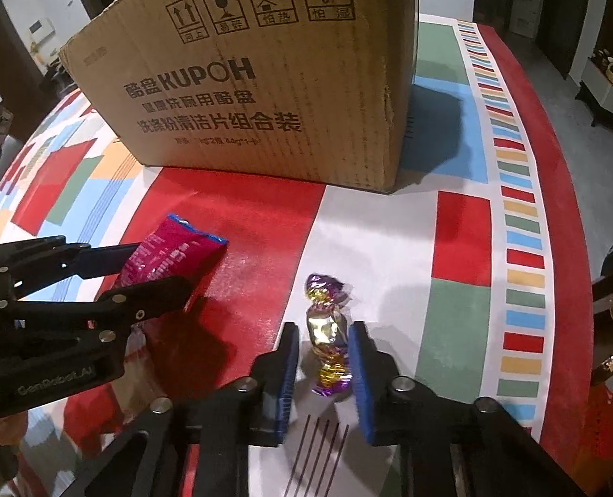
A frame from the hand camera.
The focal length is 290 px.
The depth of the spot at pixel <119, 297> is 10.7 centimeters.
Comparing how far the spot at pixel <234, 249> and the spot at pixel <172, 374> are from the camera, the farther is the spot at pixel <234, 249>.
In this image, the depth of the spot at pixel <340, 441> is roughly 11.0 centimeters.
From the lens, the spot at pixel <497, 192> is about 15.3 centimeters away.
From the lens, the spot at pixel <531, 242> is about 13.2 centimeters away.
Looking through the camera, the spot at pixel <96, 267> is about 14.1 centimeters away.
